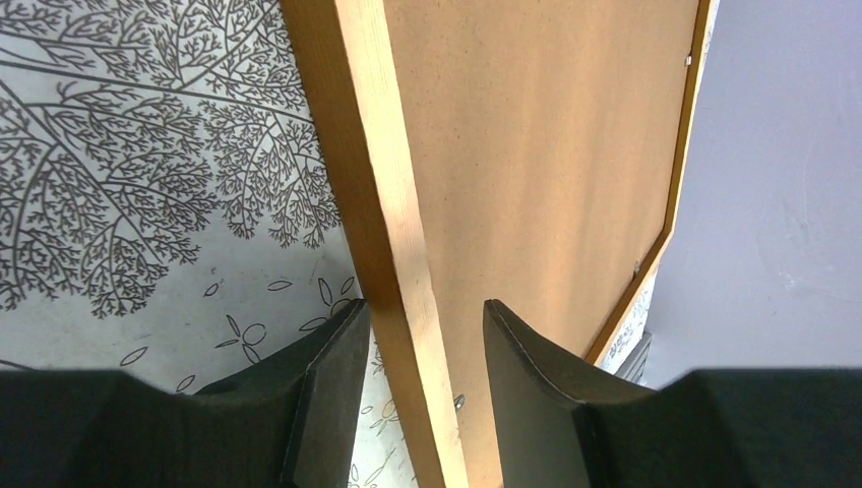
The remaining forward travel before the fingers are even with the moulding at pixel (387, 203) is 7mm.
Compared with the jaws, the moulding at pixel (387, 203) is off to the left.
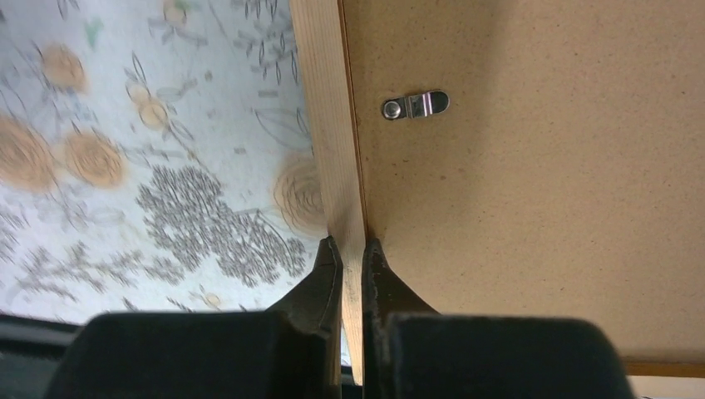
The remaining forward travel before the fingers are even with the board at pixel (540, 208) is 9mm.
Compared with the jaws, the board at pixel (540, 208) is off to the right.
